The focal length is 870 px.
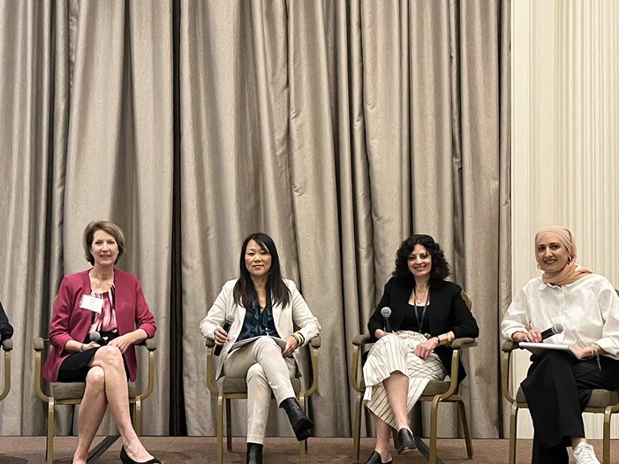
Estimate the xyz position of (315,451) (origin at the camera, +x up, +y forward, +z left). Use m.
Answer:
(-1.12, 4.40, -0.03)

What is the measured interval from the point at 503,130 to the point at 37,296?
277 cm

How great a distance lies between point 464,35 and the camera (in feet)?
16.5

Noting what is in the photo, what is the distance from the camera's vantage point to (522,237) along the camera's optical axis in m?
5.00

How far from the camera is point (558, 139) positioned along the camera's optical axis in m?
5.10

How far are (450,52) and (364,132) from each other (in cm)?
66

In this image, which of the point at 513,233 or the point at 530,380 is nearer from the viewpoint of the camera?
the point at 530,380

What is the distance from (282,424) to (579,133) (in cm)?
234

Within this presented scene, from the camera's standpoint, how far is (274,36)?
4981 mm

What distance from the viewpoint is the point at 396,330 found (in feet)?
13.9

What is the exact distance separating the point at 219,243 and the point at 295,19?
1.33 m

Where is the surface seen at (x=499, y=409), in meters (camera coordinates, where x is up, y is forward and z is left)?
(-1.00, 4.92, -1.06)

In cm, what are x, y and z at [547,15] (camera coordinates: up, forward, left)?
(122, 511, -133)

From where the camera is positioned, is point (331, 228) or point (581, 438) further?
point (331, 228)

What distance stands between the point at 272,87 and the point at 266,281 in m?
1.26

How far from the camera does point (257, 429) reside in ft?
12.6

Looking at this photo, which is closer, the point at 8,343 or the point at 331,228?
the point at 8,343

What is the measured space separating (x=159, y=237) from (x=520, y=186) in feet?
6.72

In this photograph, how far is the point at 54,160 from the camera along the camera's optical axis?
4.86 m

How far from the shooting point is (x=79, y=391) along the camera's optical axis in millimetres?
3767

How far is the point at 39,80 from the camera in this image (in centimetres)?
488
